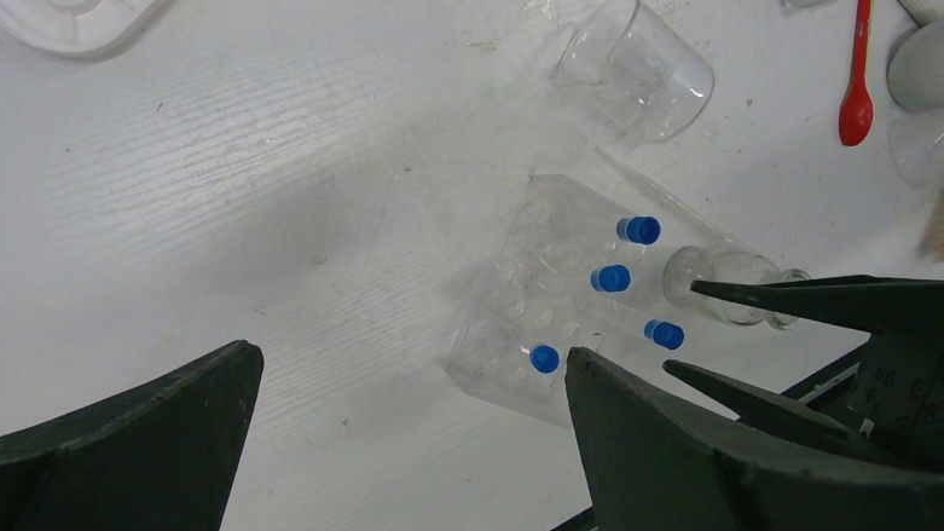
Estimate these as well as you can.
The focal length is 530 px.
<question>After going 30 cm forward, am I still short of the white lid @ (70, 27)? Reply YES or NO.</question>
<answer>NO</answer>
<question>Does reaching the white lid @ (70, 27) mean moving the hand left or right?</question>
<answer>left</answer>
